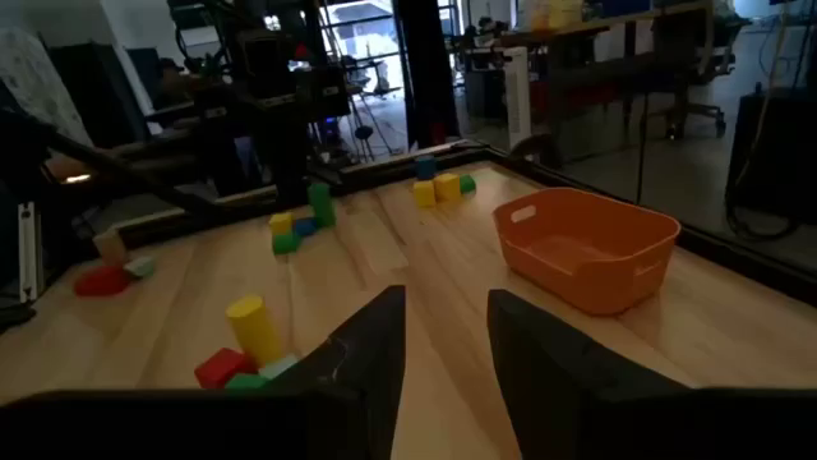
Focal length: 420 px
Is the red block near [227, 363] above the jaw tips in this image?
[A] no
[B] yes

[A] no

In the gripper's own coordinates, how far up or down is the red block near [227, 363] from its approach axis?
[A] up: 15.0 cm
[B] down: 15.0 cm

[B] down: 15.0 cm

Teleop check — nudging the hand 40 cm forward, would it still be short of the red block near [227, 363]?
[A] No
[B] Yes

[A] No

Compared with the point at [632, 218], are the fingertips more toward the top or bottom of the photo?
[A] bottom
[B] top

[A] bottom

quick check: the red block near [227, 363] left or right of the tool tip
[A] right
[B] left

[B] left

